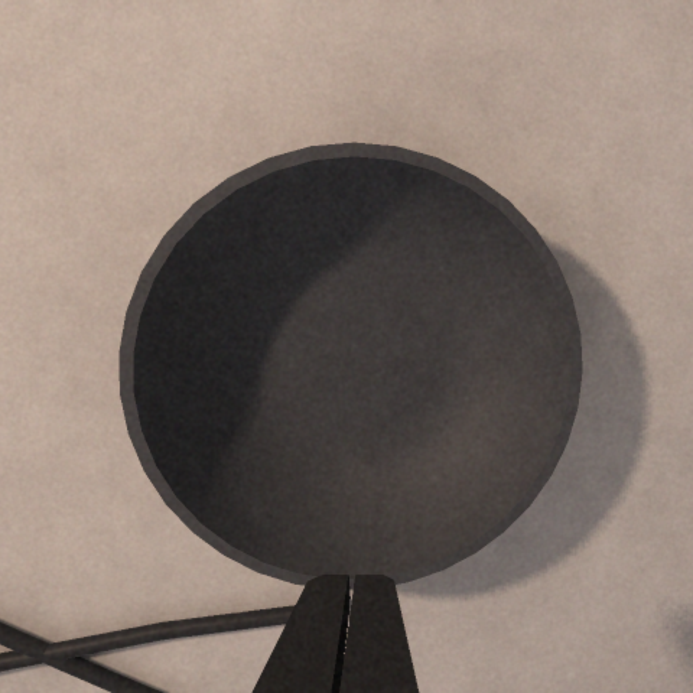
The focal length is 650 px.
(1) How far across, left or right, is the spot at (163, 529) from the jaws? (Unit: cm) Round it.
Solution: Left 6cm
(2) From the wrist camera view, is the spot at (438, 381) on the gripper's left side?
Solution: No
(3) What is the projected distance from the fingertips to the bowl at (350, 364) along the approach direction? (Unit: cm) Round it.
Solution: 9cm
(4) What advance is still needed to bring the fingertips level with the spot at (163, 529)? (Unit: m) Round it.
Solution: 0.08m
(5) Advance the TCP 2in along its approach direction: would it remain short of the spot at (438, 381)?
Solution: Yes
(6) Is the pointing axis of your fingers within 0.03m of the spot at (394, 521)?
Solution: No
